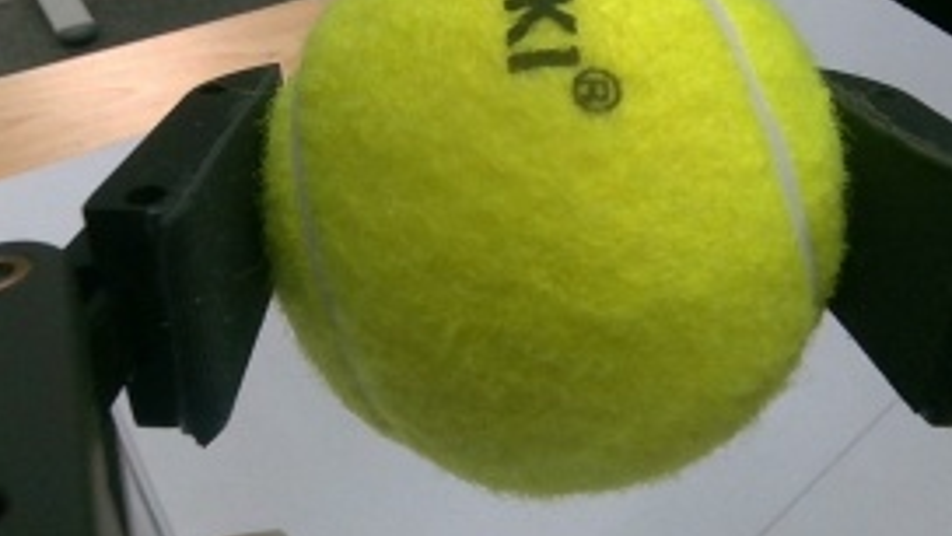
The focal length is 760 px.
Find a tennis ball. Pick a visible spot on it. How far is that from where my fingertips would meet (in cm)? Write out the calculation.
Where the fingertips would meet: pixel (523, 153), depth ~ 10.8 cm
Tennis ball: pixel (554, 176), depth ~ 7.4 cm
Ahead = object depth - fingertip depth = 7.4 - 10.8 = -3.4 cm
Right of the fingertips ~ 0.2 cm
Down from the fingertips ~ 0.4 cm
Distance = sqrt(ahead**2 + right**2 + down**2) = sqrt((-3.4)**2 + 0.2**2 + 0.4**2) = 3.4 cm
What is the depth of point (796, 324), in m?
0.08
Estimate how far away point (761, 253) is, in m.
0.08
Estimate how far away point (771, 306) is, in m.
0.08
